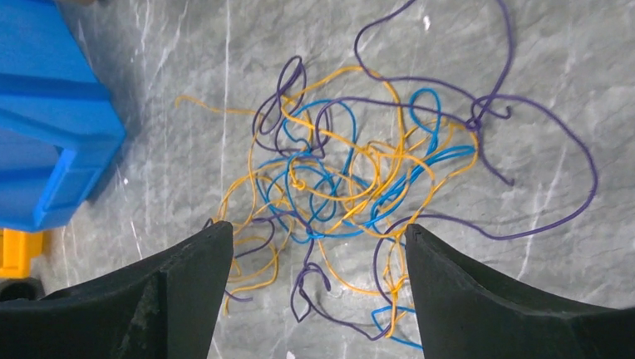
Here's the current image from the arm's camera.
Operator: I'd like the distance from the camera to the spot at (250, 25). (Unit: inches) Round it.
Robot: 11
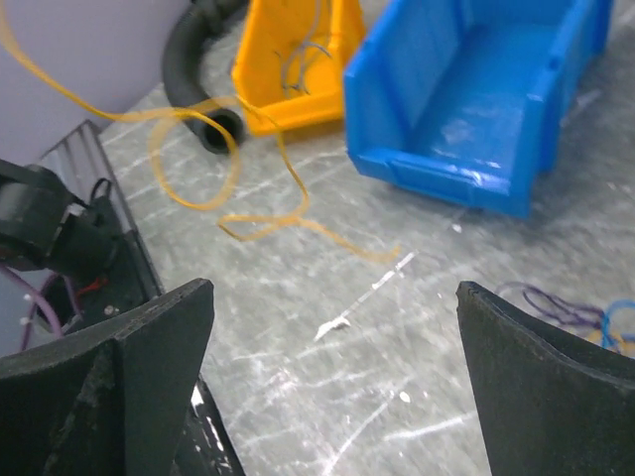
Operator: I'd like the distance from the camera to the spot at (230, 92). (Unit: inches) Round it.
Robot: 23
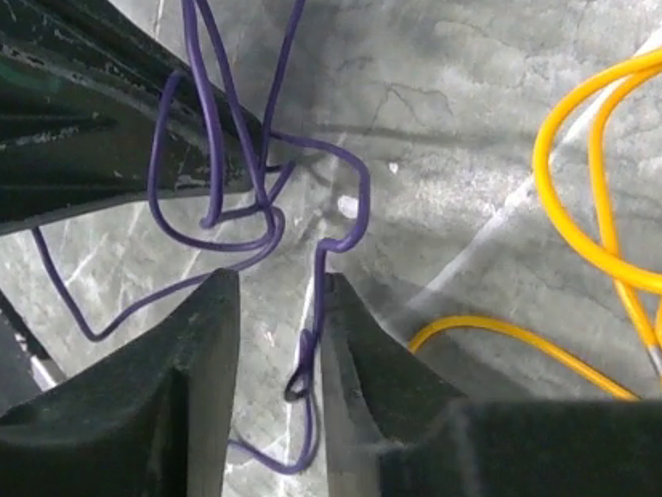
Operator: I'd like the distance from the camera to the spot at (165, 374). (Unit: inches) Round it.
Robot: 3
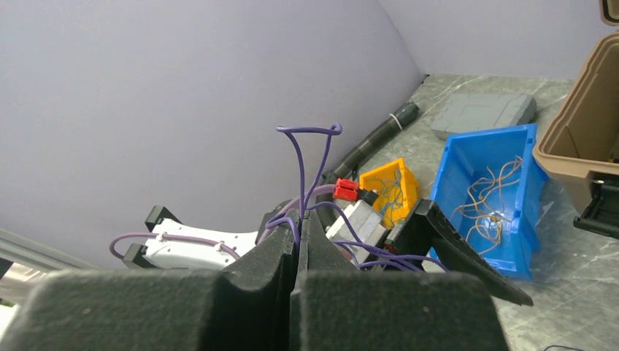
Operator: I'd like the distance from the camera to the spot at (436, 144). (Unit: inches) Round it.
Robot: 32
